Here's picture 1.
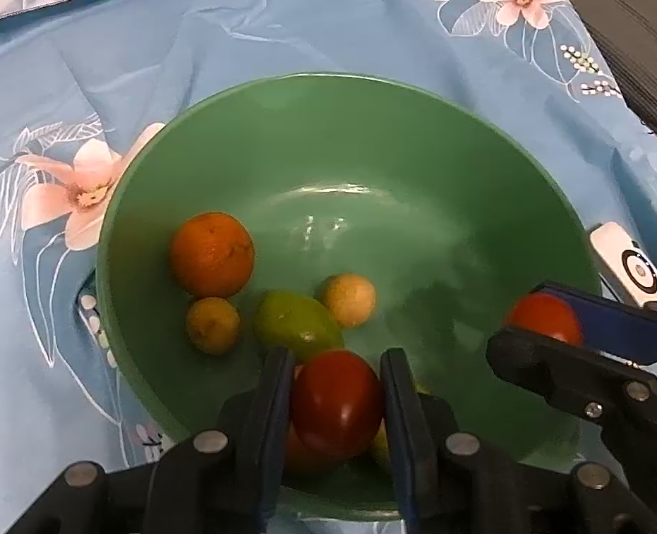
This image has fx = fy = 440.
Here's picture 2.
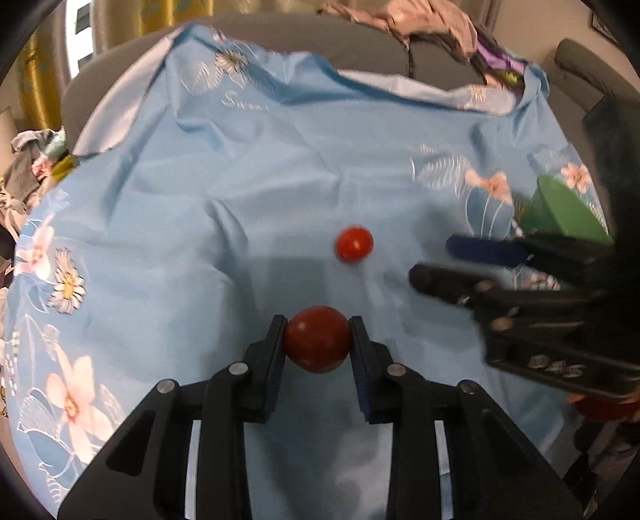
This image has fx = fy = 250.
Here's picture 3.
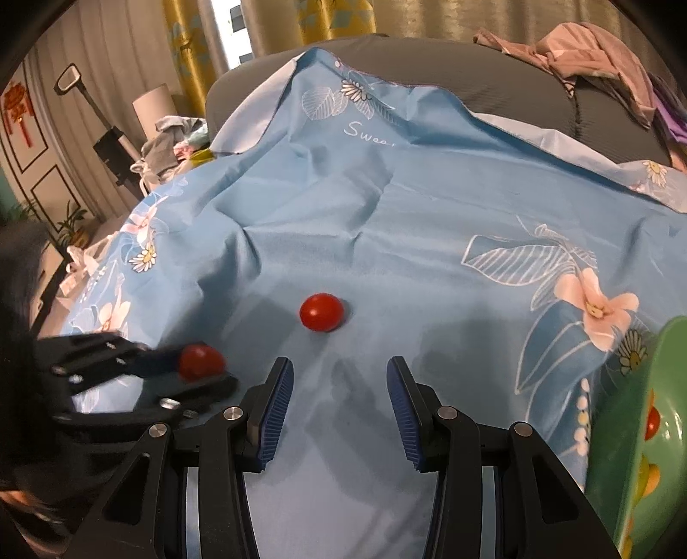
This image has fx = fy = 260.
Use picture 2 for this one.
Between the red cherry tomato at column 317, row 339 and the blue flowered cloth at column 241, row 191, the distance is 5.4 inches.
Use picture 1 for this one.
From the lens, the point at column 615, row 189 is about 13.4 inches away.
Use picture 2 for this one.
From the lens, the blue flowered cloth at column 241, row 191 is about 7.2 inches away.
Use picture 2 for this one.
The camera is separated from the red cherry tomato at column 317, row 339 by 3.8 inches.
